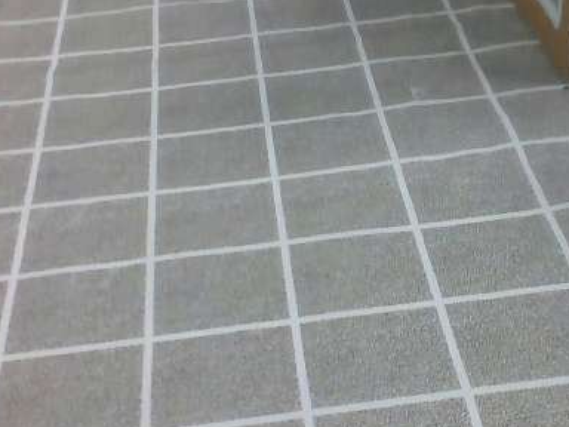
In the real scene, pixel (363, 408) and pixel (455, 377) are separated by 0.030 m, point to point.
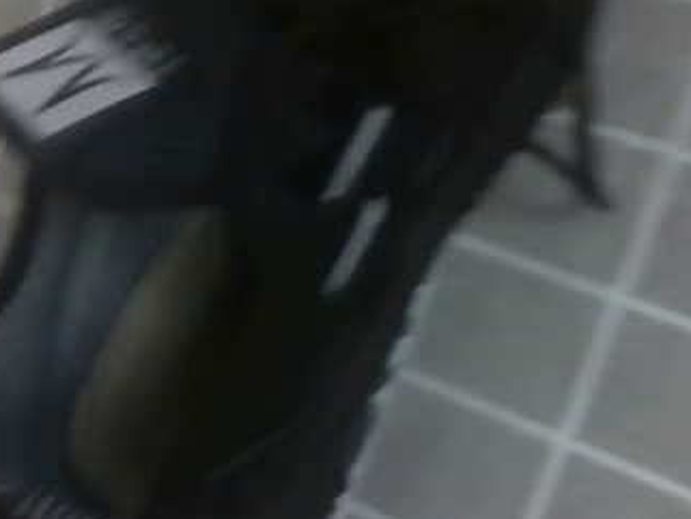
In the real scene, pixel (491, 399) and pixel (575, 97) are separated by 0.081 m, point to point.
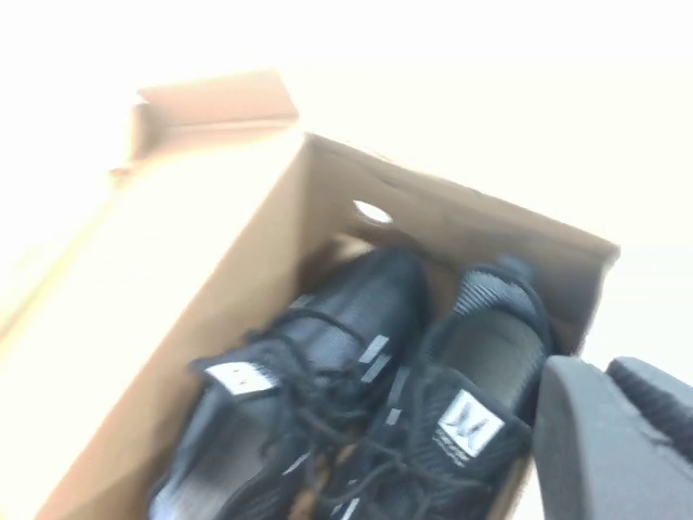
In the real scene, pixel (564, 121) and pixel (338, 191) are separated by 0.228 m, point to point.
